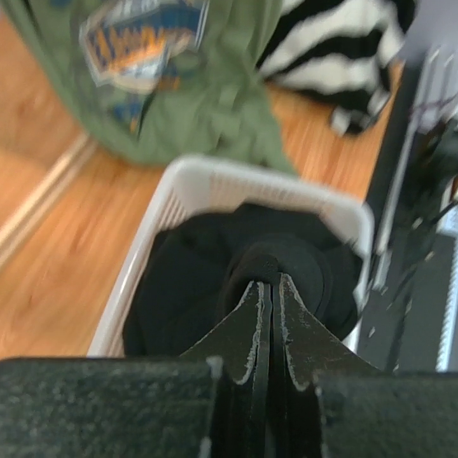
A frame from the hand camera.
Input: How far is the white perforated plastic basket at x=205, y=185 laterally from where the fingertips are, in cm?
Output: Left by 9.3 cm.
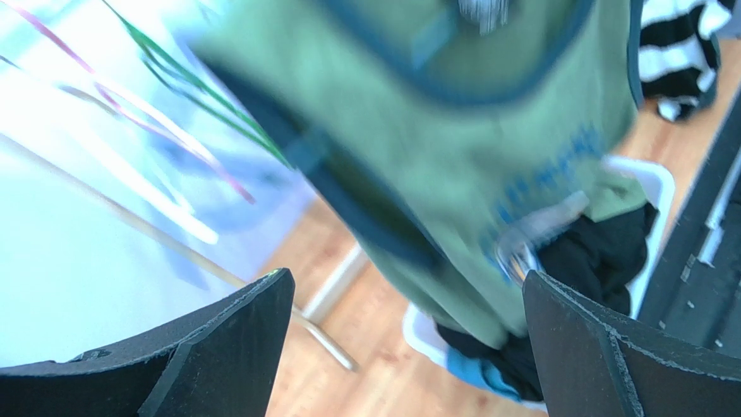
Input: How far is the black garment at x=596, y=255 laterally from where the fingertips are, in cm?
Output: Right by 20.9 cm.
